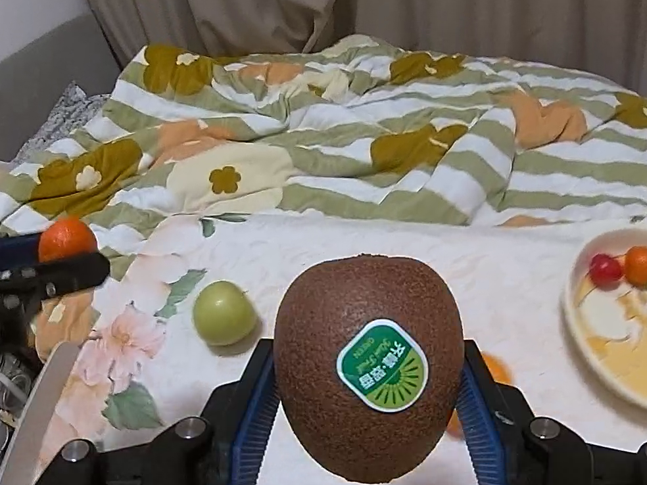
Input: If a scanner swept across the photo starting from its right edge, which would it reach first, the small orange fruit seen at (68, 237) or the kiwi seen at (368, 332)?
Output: The kiwi.
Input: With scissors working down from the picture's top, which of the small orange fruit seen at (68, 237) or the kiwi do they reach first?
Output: The small orange fruit.
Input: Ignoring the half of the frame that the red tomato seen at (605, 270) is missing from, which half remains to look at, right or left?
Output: Right.
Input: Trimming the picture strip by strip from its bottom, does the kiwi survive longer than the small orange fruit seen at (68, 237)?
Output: No.
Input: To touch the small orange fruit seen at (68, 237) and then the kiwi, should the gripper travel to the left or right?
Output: Right.
